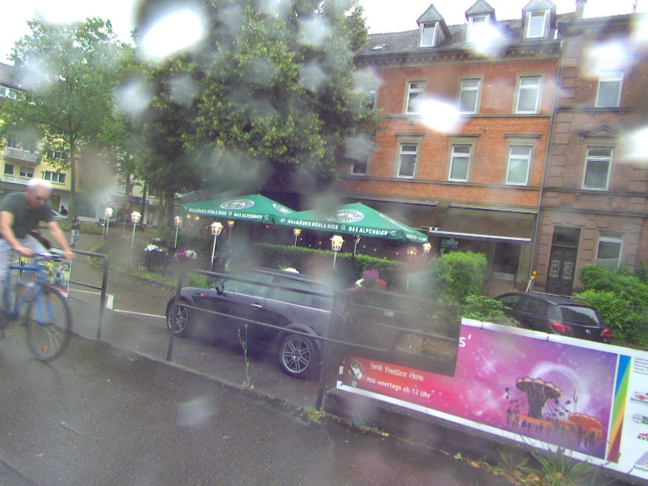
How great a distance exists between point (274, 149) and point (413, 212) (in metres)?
9.41

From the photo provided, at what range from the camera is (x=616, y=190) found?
71.3 ft

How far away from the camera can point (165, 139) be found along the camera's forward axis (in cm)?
2041

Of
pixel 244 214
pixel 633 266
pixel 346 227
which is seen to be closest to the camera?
pixel 346 227

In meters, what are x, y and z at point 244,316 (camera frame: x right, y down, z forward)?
(-1.23, 1.09, 7.00)

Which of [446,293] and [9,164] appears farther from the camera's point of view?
[9,164]

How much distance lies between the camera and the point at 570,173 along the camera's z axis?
74.1ft

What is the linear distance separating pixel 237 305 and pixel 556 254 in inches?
789

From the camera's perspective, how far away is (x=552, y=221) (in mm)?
22730

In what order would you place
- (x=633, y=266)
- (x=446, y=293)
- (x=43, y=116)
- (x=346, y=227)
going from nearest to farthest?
1. (x=446, y=293)
2. (x=346, y=227)
3. (x=633, y=266)
4. (x=43, y=116)

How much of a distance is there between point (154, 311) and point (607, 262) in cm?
2117

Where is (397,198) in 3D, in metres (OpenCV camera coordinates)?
(4.02, -2.39, 26.02)

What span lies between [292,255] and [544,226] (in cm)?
1221

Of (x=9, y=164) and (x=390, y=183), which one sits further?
(x=9, y=164)

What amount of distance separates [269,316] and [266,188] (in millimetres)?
23331

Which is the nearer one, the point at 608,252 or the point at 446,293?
the point at 446,293

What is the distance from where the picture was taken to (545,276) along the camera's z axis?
22.8 metres

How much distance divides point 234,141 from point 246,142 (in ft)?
1.50

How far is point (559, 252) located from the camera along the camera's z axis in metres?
22.8

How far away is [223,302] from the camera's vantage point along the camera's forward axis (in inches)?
282

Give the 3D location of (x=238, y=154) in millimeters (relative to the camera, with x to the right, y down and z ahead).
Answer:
(-3399, -3384, 18030)

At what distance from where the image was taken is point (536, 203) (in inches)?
913

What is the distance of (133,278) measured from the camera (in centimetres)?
1567
